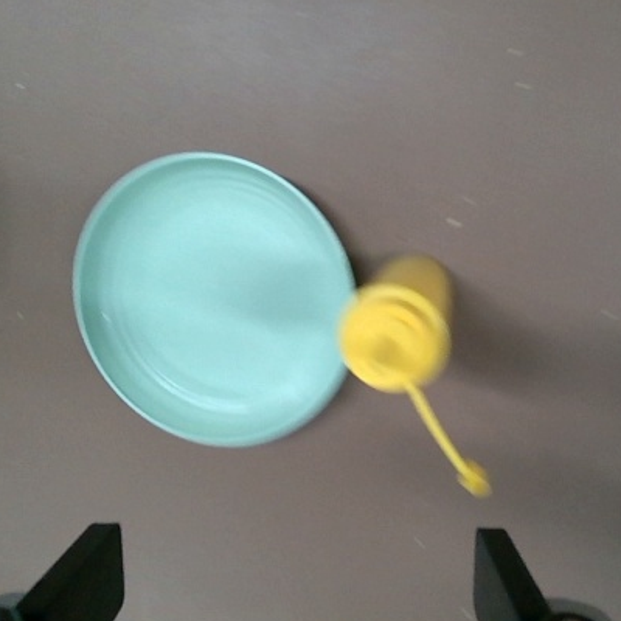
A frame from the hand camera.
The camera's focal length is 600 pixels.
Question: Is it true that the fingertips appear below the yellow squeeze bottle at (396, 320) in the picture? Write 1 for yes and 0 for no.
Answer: 1.

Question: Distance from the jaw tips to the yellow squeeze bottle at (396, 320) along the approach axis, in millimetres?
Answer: 95 mm.

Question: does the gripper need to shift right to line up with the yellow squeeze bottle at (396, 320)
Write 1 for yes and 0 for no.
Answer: 1

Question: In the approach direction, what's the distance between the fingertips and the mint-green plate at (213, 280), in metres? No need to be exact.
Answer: 0.26 m.

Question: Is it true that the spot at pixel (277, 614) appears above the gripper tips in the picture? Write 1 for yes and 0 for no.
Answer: 0.

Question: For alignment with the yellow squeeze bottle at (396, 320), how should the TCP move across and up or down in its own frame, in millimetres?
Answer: Right by 34 mm, up by 50 mm.

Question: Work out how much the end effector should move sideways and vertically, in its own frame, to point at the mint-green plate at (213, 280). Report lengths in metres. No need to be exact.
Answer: Left by 0.08 m, up by 0.06 m.

